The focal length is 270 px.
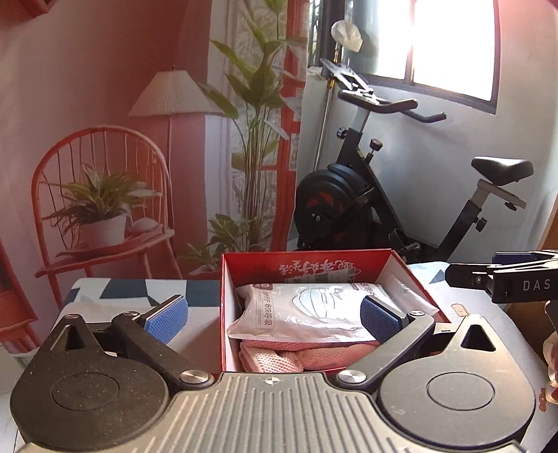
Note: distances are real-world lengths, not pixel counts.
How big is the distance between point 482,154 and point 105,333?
126.7 cm

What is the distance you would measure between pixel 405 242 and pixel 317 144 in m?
0.84

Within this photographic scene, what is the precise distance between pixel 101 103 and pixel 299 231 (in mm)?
1155

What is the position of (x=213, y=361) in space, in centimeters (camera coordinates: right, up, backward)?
(-10.2, -21.2, -37.6)

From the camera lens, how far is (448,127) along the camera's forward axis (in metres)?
0.97

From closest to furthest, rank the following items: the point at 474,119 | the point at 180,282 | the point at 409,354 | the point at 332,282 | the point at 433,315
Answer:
the point at 409,354 → the point at 433,315 → the point at 332,282 → the point at 180,282 → the point at 474,119

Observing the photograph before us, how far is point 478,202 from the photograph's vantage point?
2.469ft

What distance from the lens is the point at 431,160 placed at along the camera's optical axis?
1083 mm

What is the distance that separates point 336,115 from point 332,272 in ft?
3.96

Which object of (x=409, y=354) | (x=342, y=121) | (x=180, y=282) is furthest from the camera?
(x=342, y=121)

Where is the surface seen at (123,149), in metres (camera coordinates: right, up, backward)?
(-0.401, 0.202, -0.594)

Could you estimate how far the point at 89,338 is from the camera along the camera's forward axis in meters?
0.07

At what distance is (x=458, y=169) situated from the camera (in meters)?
0.98

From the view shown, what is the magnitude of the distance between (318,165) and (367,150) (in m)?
0.44

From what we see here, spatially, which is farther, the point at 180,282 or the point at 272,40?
the point at 272,40

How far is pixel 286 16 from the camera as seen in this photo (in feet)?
2.31

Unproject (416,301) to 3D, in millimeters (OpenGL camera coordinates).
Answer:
(217, -116, -371)

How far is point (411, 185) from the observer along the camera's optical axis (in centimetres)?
119.9

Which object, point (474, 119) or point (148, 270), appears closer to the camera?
point (148, 270)

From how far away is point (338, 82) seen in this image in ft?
3.16

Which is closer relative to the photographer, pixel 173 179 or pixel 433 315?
pixel 433 315

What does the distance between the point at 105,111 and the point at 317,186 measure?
3.278 feet

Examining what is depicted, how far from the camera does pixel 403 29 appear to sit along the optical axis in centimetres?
110.1
